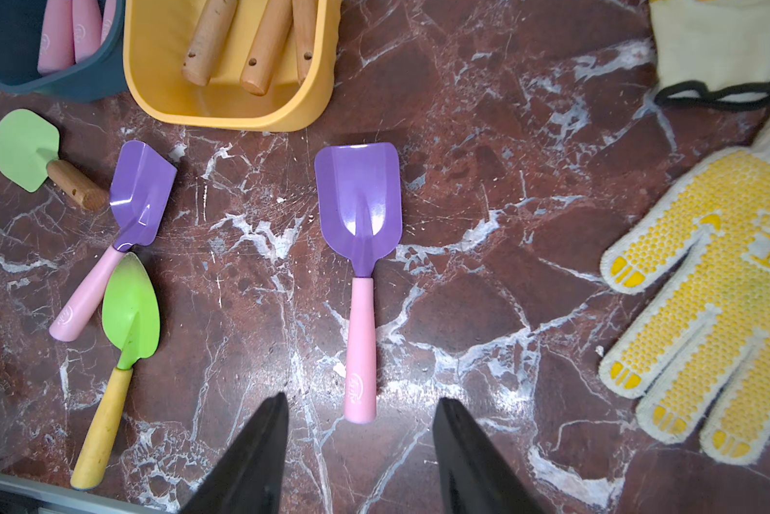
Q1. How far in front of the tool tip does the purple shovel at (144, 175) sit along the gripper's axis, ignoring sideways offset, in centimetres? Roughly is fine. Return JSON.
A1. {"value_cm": 24}

